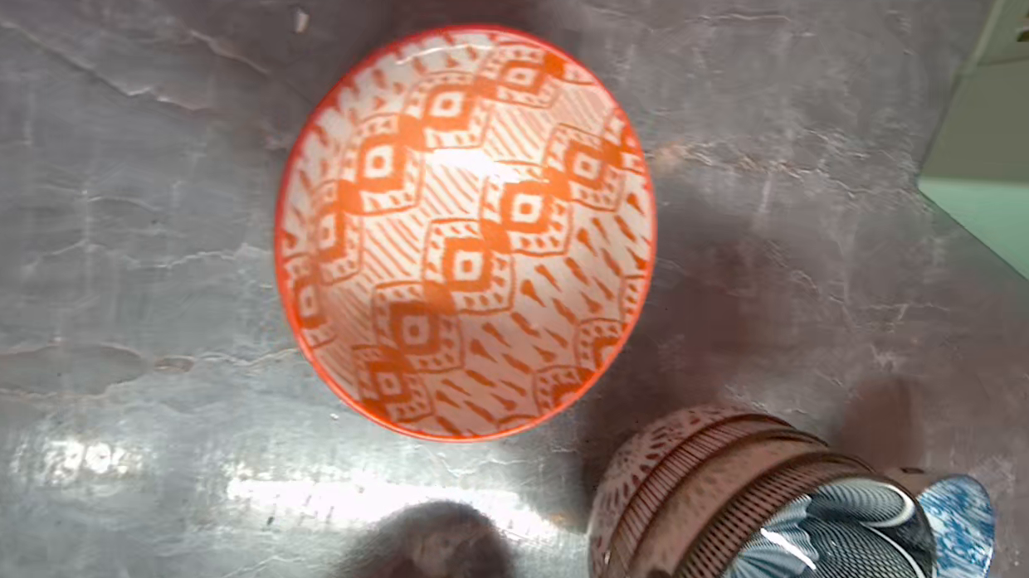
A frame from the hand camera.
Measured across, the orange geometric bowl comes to 116mm.
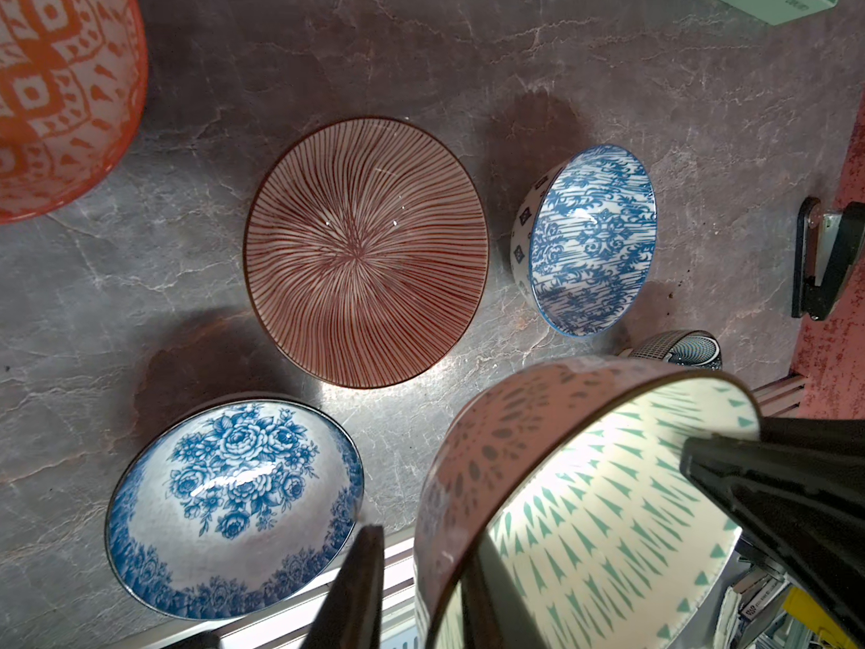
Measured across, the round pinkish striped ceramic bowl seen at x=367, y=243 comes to 113mm.
